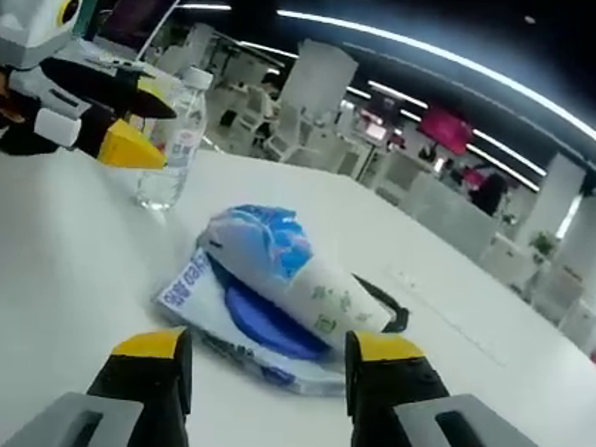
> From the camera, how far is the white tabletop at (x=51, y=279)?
7.1 in
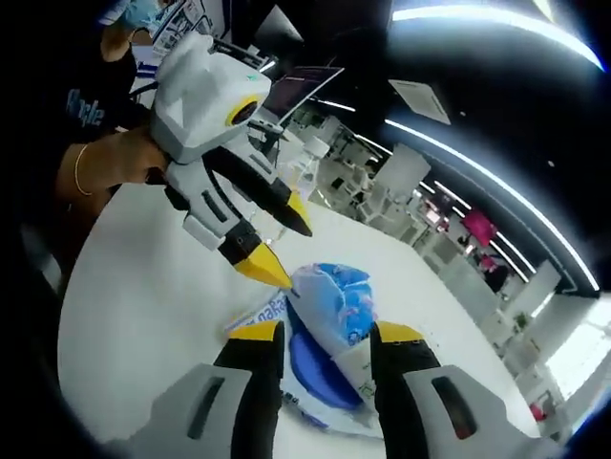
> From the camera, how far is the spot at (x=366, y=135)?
192.9 in
